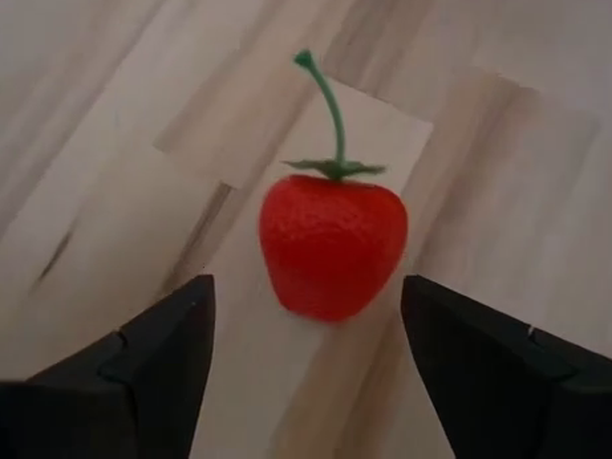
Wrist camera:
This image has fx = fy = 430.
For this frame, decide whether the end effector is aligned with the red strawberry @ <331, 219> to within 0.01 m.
No
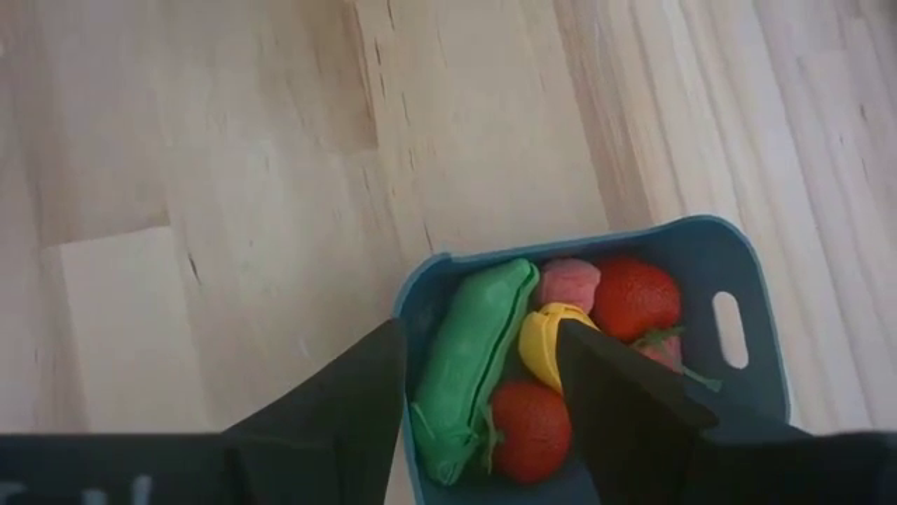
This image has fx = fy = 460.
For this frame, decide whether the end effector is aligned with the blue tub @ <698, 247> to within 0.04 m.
No
